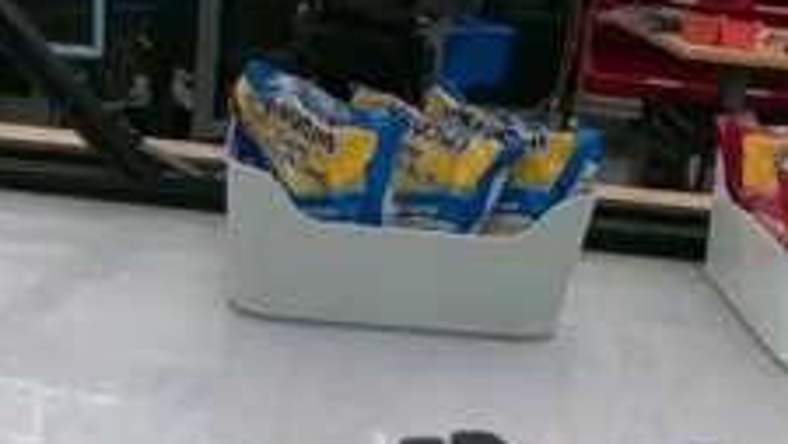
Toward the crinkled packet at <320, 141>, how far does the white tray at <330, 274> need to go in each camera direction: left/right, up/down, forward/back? Left 5 millimetres; up 65 millimetres; back 27 millimetres
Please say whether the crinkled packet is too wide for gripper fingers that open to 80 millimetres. Nope
